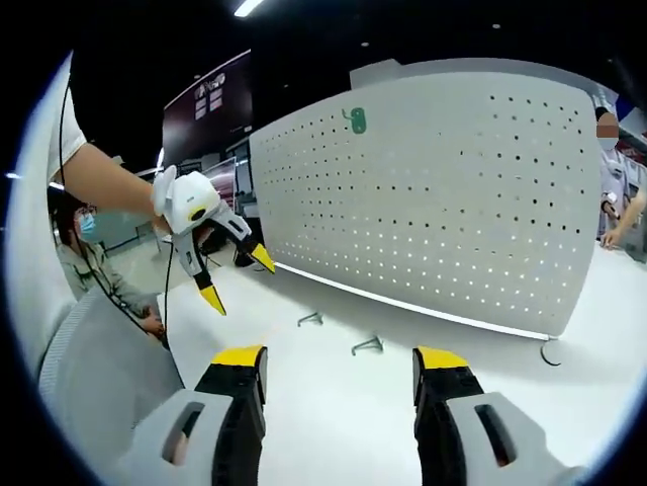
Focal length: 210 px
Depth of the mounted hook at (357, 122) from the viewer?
about 29.4 centimetres
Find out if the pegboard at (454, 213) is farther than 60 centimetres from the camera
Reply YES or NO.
NO
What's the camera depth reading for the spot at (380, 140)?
about 28.3 centimetres
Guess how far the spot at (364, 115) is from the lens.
about 28.3 centimetres
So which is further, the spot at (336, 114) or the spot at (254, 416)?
the spot at (336, 114)
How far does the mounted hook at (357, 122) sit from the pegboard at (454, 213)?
about 20.1 centimetres
